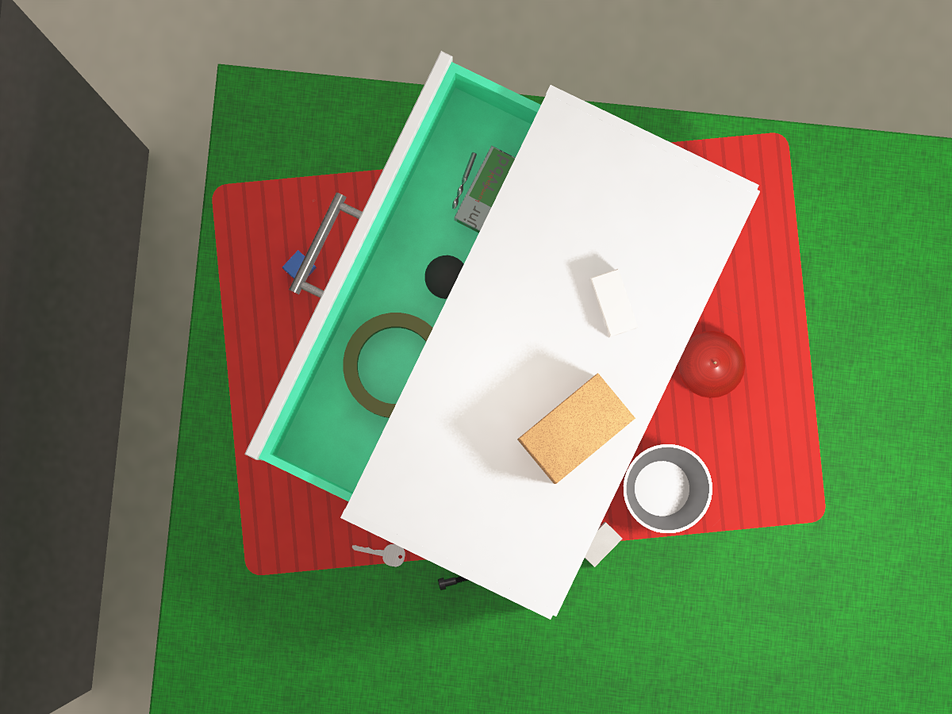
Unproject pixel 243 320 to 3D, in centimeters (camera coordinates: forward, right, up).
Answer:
(275.9, -24.2, 3.8)

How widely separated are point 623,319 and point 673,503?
350 millimetres

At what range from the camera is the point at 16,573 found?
2930 millimetres

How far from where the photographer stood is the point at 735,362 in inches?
106.46

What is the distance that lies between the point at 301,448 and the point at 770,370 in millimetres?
509

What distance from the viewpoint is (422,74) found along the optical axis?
3724 mm

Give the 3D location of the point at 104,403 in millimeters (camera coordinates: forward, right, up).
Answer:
(3513, -492, -61)

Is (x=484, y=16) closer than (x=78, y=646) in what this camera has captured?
No

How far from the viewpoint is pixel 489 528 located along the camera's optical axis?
247.8cm

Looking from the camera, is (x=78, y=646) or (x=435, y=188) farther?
(x=78, y=646)

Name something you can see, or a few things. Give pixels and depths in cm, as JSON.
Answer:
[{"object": "ball", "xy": [443, 275], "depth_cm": 257.6}, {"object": "key", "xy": [386, 554], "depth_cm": 274.6}]

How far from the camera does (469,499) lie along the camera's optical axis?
247.9 centimetres

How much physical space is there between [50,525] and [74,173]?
423mm

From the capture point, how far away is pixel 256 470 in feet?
9.029

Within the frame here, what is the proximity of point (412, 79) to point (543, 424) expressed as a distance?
138.5 centimetres

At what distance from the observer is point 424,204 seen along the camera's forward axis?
2622 mm

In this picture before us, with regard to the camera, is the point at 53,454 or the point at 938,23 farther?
the point at 938,23

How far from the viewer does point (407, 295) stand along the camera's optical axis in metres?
2.617
